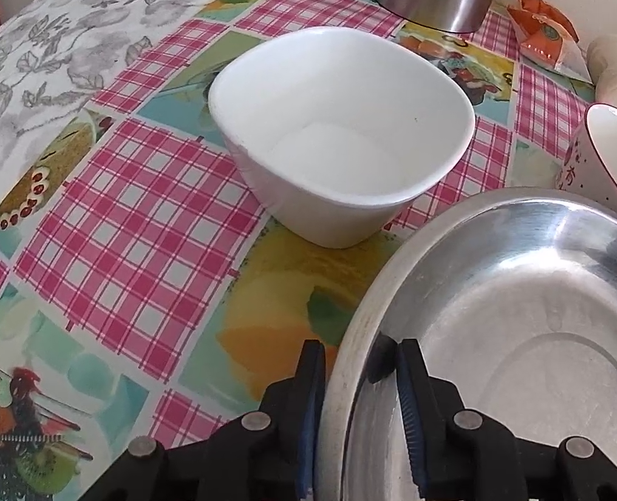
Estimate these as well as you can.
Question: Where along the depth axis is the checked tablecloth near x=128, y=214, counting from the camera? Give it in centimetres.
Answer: It's about 18.7 centimetres away.

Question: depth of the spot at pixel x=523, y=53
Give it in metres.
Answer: About 0.292 metres.

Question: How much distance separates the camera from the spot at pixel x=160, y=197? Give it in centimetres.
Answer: The depth is 19.3 centimetres.

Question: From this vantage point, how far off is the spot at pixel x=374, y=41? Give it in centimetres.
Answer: The spot at pixel x=374, y=41 sits about 17.5 centimetres away.

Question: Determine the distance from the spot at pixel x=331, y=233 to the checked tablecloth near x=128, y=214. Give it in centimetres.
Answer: That's roughly 11.3 centimetres.

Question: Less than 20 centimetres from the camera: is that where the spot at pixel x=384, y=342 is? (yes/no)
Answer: Yes.

